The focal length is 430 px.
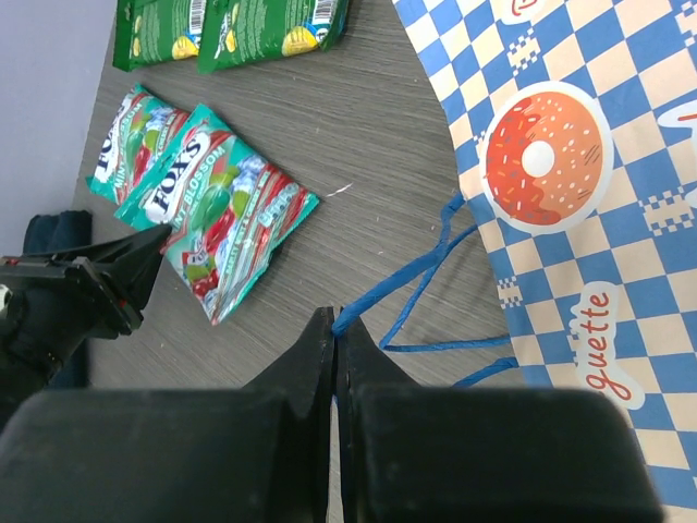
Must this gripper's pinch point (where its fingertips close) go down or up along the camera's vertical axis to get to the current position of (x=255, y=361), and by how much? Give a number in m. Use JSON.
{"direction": "down", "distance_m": 0.065}

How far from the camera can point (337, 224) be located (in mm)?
331

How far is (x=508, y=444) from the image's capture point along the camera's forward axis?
0.105 feet

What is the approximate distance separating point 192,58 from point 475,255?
0.36m

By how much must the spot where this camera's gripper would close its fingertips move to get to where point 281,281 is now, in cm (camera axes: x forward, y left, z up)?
(21.2, 4.9, 0.5)

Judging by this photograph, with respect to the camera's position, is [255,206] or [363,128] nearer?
[363,128]

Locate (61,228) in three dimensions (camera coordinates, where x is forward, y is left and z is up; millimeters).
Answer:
(539, 357, 49)

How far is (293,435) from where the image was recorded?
0.04 m

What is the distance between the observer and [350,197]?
32.5 cm

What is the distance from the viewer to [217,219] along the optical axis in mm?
370

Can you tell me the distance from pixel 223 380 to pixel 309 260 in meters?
0.15

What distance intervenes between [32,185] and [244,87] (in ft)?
1.31

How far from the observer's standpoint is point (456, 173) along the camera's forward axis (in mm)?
278

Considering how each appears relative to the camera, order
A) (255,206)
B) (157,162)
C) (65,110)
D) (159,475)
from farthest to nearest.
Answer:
(65,110), (157,162), (255,206), (159,475)

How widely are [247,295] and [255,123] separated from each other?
0.15m

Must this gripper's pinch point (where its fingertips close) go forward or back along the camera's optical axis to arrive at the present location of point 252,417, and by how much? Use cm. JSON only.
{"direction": "back", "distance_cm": 11.5}

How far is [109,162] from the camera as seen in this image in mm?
464

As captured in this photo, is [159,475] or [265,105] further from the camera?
[265,105]

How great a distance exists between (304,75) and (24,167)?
0.46 meters

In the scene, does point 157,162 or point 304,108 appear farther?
point 157,162

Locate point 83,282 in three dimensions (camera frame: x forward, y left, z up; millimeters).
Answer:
(310, 189, -12)

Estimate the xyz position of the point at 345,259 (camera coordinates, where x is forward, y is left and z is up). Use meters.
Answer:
(0.325, -0.002, 0.005)

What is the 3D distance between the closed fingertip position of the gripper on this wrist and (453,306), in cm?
14.8

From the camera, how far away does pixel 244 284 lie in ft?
1.16

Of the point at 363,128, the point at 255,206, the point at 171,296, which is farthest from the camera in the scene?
the point at 171,296

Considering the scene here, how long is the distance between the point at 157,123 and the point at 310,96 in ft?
0.57

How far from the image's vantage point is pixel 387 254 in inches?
12.03
